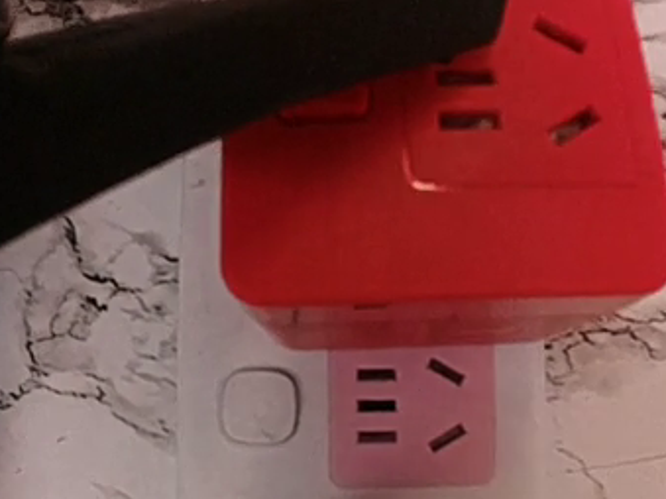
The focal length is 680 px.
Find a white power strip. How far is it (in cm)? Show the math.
Position in the image: (262, 452)
Edge pixels: (181, 423), (547, 423)
Size in pixels = 547 - 181 = 366 px
Actual size ≈ 7.6 cm
Distance from the camera = focal length · actual size / size in pixels = 680 · 7.6 / 366 = 14.1 cm
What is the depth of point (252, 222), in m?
0.081
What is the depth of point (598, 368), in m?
0.166
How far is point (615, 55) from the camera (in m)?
0.085
